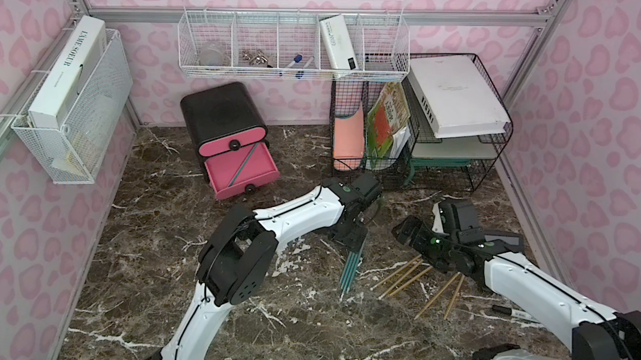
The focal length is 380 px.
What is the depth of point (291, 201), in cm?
63.5
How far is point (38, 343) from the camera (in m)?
0.812
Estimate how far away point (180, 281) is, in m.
0.903
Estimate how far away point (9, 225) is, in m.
0.751
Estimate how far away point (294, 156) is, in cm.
114.7
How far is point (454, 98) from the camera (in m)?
0.943
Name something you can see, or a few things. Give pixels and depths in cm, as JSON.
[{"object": "black wire paper tray", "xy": [479, 152], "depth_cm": 92.3}, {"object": "black wire file rack", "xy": [375, 131], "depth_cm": 111.0}, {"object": "white box in basket", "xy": [340, 48], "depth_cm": 93.5}, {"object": "pink folder", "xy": [348, 135], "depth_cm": 115.0}, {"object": "white book in side basket", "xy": [62, 87], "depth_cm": 69.4}, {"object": "green red booklet", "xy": [389, 121], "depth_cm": 103.4}]
